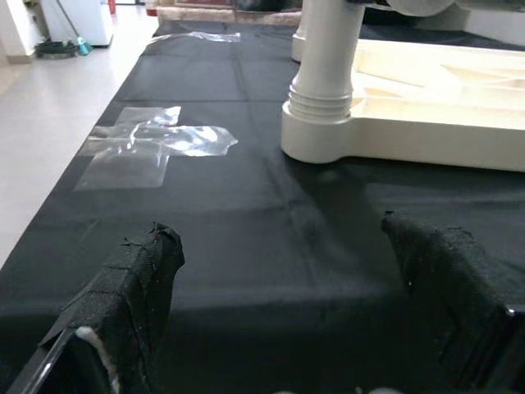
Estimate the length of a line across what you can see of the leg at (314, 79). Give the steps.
Physical span ≈ 3.6 cm
Opposite edges: (295, 77), (350, 83)
Span in pixels = √((350 − 295)² + (83 − 77)²) = 55 px
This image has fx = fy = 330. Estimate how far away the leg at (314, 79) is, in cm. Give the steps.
Distance from the camera = focal length × physical span / span in pixels = 330 × 3.6 / 55 = 21.6 cm
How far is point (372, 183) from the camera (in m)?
0.223
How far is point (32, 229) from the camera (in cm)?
16.5
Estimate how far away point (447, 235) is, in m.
0.078
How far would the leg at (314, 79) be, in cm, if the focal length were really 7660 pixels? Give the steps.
Distance from the camera = focal length × physical span / span in pixels = 7660 × 3.6 / 55 = 501.4 cm
